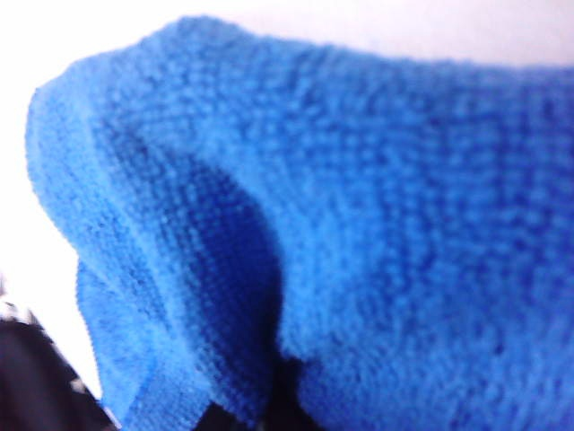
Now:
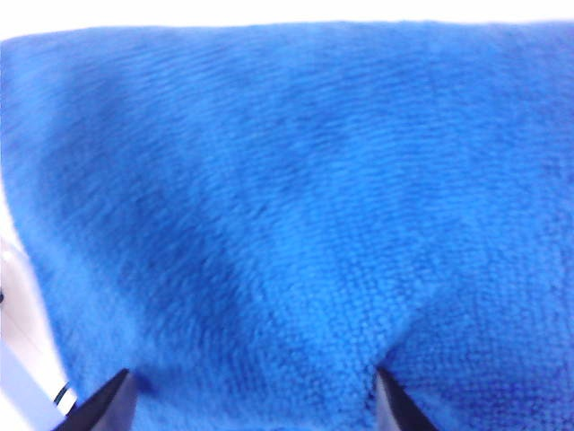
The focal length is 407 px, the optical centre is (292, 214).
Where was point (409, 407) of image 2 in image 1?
on the gripper
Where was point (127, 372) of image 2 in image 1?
on the gripper
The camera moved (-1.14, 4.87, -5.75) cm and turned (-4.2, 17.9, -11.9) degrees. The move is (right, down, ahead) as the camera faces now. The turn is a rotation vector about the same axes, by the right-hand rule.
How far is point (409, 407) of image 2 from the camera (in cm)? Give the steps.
In image 1: it moves with the camera, so can't triangulate
Depth by eye ≈ 8.3 cm
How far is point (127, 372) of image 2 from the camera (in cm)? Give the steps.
In image 1: it moves with the camera, so can't triangulate
Depth by eye ≈ 9.1 cm
